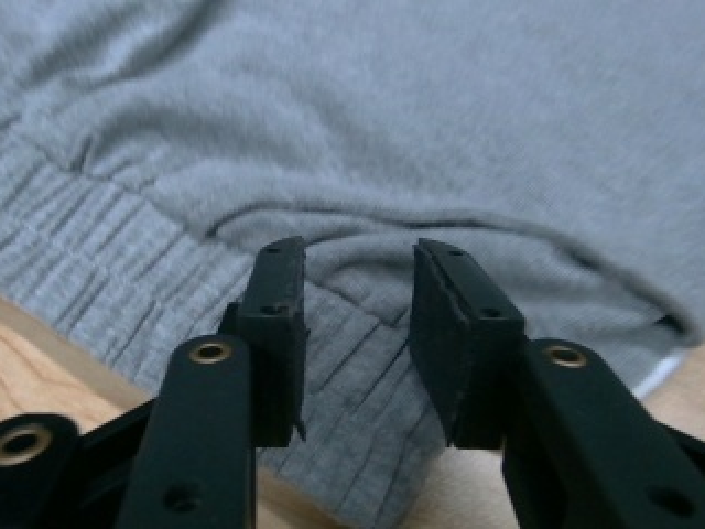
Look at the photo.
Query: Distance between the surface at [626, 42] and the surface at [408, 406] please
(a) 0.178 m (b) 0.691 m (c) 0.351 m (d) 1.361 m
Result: a
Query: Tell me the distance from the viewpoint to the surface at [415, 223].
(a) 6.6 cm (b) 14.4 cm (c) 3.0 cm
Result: b
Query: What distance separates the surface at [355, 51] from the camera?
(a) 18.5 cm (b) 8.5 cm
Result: a
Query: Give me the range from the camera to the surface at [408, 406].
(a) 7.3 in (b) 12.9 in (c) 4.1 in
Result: c
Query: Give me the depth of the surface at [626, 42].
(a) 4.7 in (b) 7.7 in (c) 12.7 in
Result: b
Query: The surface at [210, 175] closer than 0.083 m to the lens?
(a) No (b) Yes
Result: a
